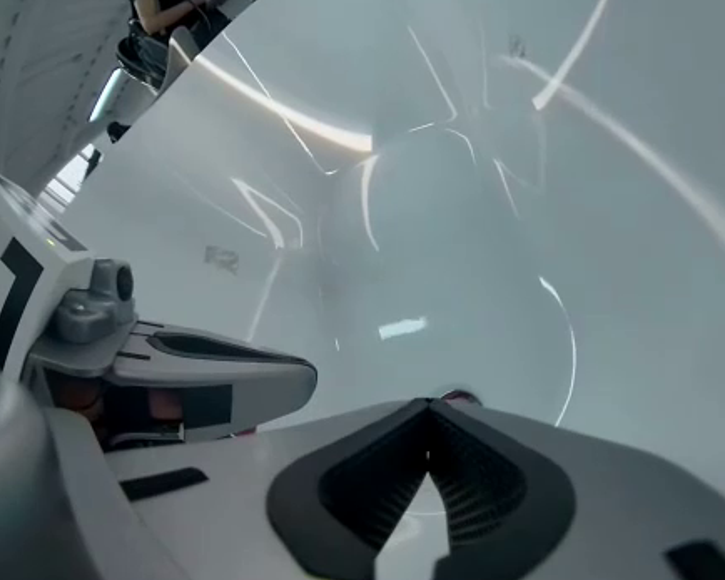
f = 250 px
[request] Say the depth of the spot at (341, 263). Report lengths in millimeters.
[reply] 482 millimeters
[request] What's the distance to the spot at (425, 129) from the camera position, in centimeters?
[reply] 50.4 centimeters
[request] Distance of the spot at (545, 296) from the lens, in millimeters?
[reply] 246 millimeters
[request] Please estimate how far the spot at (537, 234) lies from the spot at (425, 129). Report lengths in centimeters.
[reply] 39.1 centimeters
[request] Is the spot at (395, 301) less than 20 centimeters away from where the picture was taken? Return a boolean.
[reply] false
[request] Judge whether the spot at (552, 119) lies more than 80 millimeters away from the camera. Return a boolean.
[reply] true
